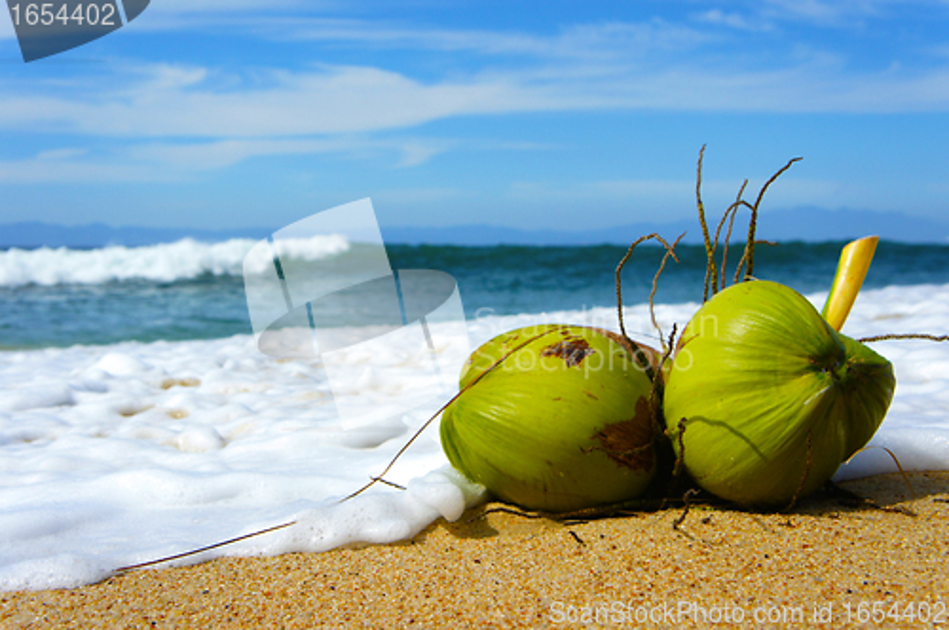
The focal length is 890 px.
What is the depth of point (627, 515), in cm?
73.3
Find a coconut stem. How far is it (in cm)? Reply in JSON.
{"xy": [705, 230], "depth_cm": 73.4}
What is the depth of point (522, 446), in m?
0.691
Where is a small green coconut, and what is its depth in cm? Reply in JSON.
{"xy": [771, 395], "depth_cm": 64.7}
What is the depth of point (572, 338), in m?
0.726
